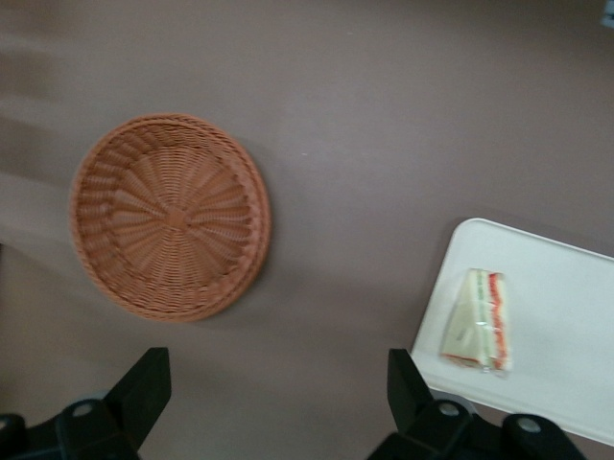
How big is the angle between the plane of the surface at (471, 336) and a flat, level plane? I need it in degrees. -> 85°
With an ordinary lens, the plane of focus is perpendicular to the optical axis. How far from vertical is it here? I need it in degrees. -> 83°
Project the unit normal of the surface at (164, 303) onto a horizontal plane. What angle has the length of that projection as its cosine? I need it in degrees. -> 34°
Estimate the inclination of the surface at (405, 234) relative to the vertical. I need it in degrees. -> 90°
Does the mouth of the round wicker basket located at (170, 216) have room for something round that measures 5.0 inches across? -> yep
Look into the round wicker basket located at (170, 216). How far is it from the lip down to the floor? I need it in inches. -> 1.7 inches
